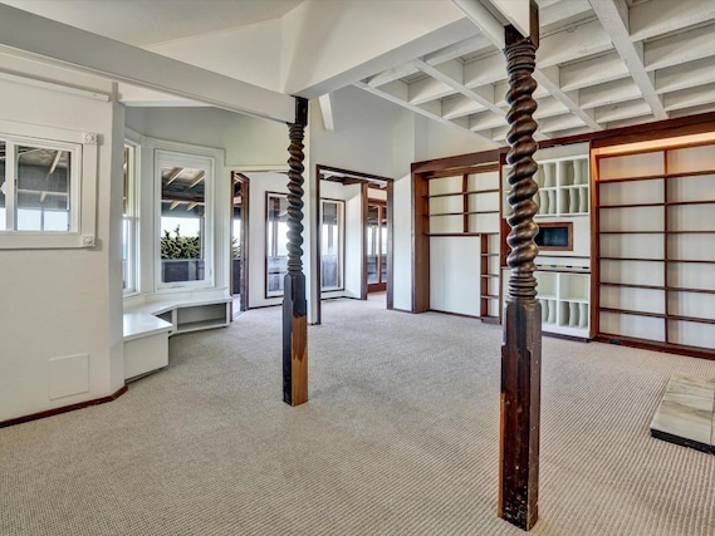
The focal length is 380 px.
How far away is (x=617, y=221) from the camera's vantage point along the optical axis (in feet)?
15.9

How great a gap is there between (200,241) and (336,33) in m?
3.88

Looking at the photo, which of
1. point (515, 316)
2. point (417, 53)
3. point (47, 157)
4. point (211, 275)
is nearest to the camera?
point (515, 316)

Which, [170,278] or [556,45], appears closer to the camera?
[556,45]

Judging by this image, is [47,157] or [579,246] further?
[579,246]

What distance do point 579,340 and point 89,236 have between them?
17.4 feet

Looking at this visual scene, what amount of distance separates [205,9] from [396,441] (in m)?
3.04

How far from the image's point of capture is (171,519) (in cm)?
166

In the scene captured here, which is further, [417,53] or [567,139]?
[567,139]

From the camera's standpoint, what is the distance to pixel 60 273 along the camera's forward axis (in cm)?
268

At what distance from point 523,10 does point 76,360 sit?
136 inches

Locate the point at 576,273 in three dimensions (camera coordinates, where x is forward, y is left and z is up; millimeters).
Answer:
(4792, -2744, -63)

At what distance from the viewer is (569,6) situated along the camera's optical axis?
2435mm

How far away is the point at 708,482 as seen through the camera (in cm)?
195

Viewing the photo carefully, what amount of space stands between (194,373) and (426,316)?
390 centimetres

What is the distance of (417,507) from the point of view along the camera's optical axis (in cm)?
174

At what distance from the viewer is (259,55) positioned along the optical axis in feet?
9.17

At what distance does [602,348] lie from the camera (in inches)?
179

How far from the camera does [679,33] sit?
292 centimetres

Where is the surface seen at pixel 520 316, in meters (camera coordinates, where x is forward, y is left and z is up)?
(1.64, -0.70, -0.21)

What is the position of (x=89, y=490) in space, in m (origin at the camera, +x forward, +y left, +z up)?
(1.86, 1.30, -1.08)

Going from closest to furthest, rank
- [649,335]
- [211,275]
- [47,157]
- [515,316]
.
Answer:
[515,316]
[47,157]
[649,335]
[211,275]

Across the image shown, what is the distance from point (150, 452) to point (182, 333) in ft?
10.1
